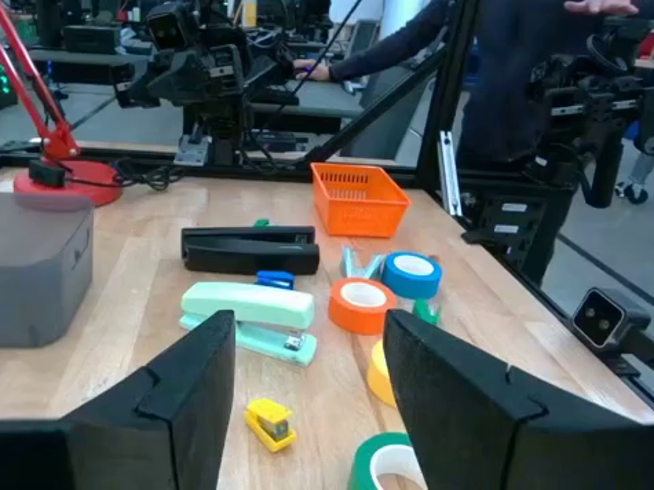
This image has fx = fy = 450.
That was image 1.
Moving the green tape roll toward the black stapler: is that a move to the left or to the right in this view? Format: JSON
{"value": "left"}
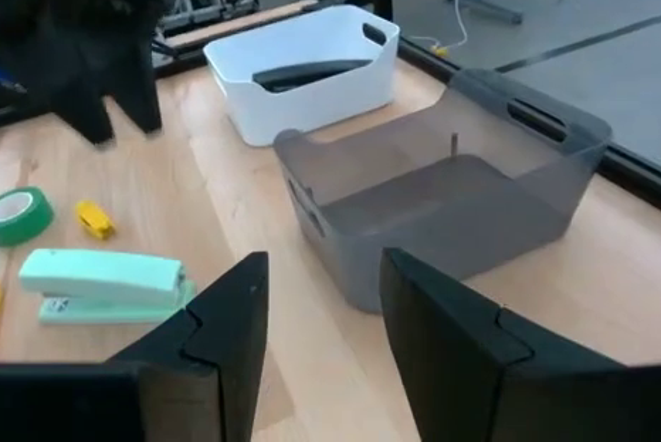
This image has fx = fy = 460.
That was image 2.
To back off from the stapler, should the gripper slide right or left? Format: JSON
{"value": "right"}
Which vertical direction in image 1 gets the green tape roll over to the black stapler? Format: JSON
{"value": "up"}
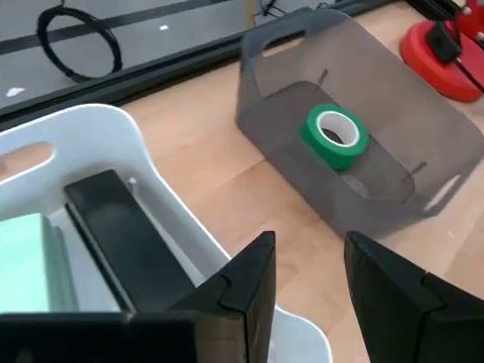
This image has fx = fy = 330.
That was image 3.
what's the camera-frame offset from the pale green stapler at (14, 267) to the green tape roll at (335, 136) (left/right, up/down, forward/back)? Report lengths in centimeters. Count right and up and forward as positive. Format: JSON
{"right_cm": 18.6, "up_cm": 8.8, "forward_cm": 16.4}
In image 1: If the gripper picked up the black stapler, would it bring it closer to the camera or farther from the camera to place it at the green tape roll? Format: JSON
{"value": "closer"}
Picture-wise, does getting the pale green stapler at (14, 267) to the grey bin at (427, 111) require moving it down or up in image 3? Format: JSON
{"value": "up"}
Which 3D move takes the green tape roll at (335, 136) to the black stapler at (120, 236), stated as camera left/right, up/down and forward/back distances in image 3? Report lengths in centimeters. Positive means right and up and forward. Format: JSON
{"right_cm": -14.3, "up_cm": -7.6, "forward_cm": -14.4}
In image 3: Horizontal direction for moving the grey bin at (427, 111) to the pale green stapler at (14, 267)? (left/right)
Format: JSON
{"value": "left"}
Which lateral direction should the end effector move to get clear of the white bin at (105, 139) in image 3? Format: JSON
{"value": "right"}
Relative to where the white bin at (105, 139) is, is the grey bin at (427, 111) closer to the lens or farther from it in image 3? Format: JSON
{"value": "farther"}
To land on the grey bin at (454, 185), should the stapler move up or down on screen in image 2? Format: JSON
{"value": "up"}
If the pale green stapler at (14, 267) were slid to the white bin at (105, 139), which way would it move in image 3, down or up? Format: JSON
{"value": "up"}
